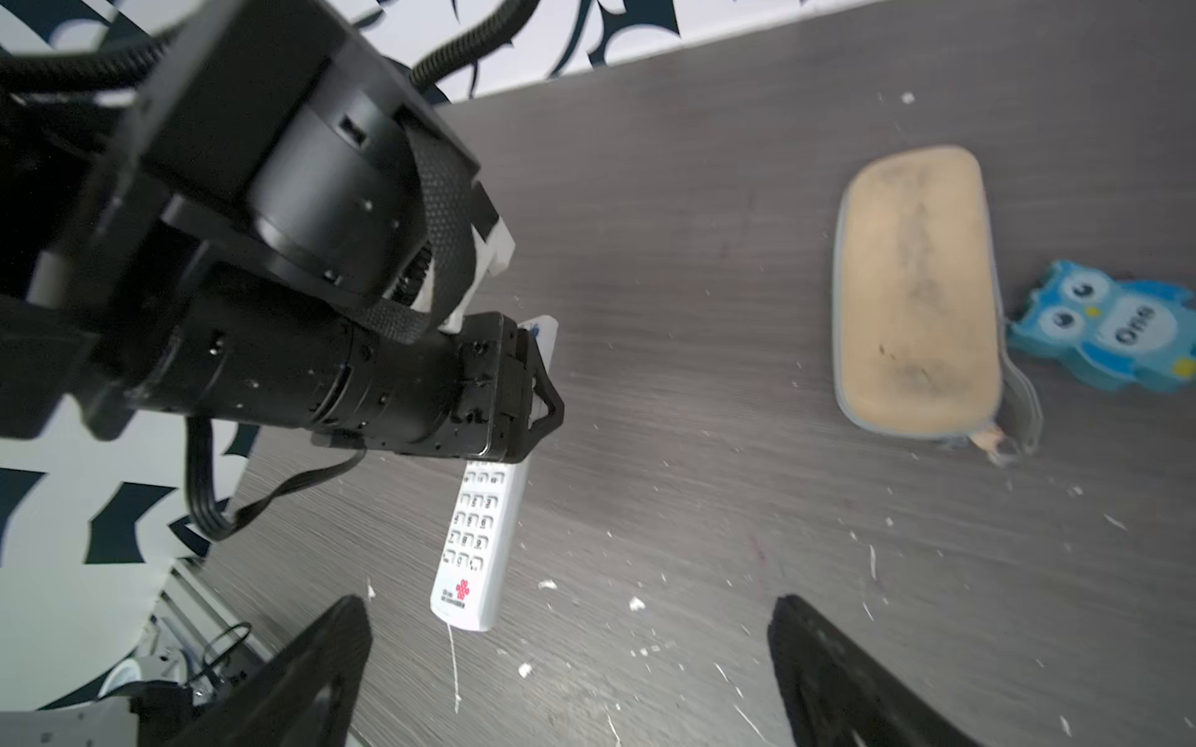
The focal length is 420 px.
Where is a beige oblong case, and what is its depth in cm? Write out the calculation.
Pixel: (919, 340)
Edge pixels: (910, 151), (922, 437)
Apparent size = √((922 − 910)² + (437 − 151)²) = 286 px
Real size ≈ 17.4 cm
Depth = focal length × real size ÷ apparent size = 420 × 17.4 ÷ 286 = 25.6 cm
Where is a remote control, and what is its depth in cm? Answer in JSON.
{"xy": [467, 587], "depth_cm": 22.7}
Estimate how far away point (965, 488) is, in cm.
24.5
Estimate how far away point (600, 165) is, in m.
0.46
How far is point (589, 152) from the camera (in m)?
0.47
